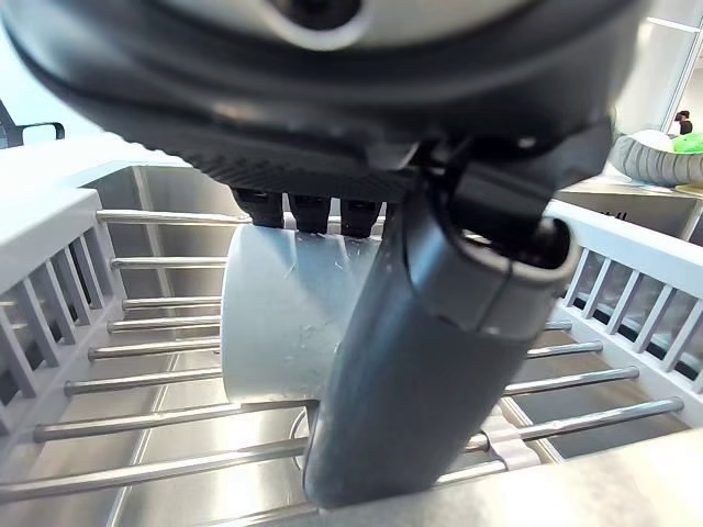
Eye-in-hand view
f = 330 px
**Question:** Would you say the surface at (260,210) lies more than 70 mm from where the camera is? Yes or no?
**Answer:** Yes.

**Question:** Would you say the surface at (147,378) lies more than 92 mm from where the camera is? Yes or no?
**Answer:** Yes.

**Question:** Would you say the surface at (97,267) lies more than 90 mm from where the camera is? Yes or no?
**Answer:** Yes.

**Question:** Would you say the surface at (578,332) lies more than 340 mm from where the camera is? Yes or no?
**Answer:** No.

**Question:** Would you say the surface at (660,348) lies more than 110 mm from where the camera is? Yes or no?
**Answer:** Yes.

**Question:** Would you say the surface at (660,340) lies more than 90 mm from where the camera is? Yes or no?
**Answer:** Yes.

